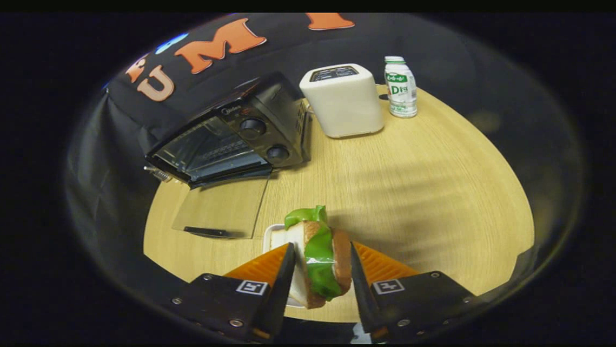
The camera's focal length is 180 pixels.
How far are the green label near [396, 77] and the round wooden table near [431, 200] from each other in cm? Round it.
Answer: approximately 25 cm
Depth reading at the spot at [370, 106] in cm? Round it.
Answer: approximately 26 cm
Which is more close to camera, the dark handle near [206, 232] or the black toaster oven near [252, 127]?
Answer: the black toaster oven
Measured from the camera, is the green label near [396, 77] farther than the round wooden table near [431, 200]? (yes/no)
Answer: yes
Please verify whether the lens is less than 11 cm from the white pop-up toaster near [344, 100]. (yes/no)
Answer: no
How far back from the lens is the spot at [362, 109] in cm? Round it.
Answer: approximately 27 cm
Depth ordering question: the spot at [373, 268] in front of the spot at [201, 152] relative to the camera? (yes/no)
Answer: yes
